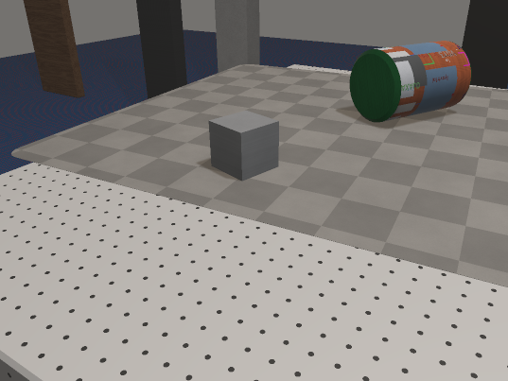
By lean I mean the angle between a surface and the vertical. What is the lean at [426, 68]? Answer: About 33 degrees
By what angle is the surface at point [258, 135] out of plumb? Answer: About 0 degrees
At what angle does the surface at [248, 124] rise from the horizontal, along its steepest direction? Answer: About 0 degrees
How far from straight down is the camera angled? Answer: About 63 degrees
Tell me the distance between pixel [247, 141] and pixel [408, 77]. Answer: About 0.191 m
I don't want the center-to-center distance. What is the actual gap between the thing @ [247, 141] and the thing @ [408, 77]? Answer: About 0.141 m
